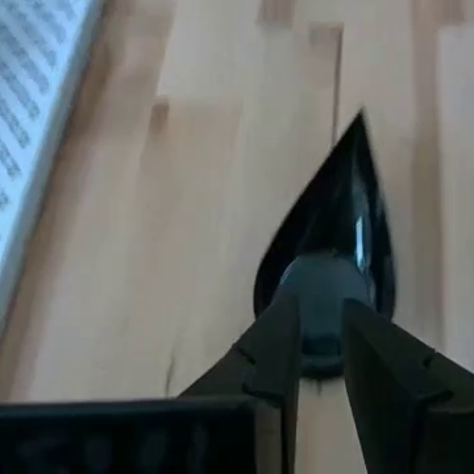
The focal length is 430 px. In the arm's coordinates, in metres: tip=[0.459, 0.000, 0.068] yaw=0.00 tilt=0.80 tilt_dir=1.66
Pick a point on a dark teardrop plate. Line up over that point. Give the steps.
Dark teardrop plate: pixel (328, 263)
Where the gripper would land: (325, 346)
Offset right in the image ≈ 0.002 m
Offset up in the image ≈ 0.027 m
Image right, in the arm's axes = (cos(yaw), sin(yaw)) = (cos(0.00), sin(0.00)) = (1.000, 0.000)
Image up, in the arm's axes = (-sin(yaw), cos(yaw)) = (0.000, 1.000)
Move = offset right × image right + offset up × image up = 0.002 × (1.000, 0.000) + 0.027 × (0.000, 1.000) = (0.002, 0.027) m
New position = tip + move = (0.459, 0.000) + (0.002, 0.027) = (0.461, 0.027) m
Distance to move = √(0.002² + 0.027²) = 0.027 m
Lined up before moving (within 0.02 m)? 0.027 ≥ 0.02, so no
